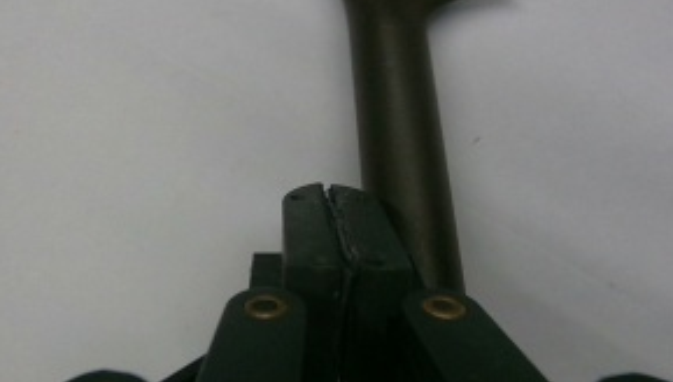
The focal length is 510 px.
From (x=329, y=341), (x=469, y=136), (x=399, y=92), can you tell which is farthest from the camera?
(x=469, y=136)

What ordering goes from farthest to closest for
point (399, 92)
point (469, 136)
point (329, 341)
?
point (469, 136)
point (399, 92)
point (329, 341)

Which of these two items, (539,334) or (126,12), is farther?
(126,12)

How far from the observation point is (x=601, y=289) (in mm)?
113

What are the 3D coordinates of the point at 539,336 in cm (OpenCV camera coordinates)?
(4.2, 3.1, 11.1)

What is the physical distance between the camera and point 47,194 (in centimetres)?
12.7

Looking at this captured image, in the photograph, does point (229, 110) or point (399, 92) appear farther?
point (229, 110)

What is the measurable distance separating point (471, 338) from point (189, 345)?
0.239 ft

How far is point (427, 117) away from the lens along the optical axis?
0.101 m

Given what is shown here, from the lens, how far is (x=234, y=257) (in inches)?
4.69

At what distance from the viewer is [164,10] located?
0.465 feet

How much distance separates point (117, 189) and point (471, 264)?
0.290 feet

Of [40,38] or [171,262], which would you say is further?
[40,38]

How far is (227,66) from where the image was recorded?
13.5cm

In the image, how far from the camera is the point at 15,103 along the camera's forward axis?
135mm

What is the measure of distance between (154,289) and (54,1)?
96 mm

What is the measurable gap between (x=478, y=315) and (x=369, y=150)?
1.66 inches

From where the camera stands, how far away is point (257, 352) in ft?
0.192

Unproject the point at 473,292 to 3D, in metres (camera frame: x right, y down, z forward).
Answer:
(0.030, 0.022, 0.114)

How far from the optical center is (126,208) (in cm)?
12.4

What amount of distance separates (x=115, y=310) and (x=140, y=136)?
0.046 m

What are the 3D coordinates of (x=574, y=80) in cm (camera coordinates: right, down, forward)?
(5.6, -2.7, 12.8)

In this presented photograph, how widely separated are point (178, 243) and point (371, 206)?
0.056m
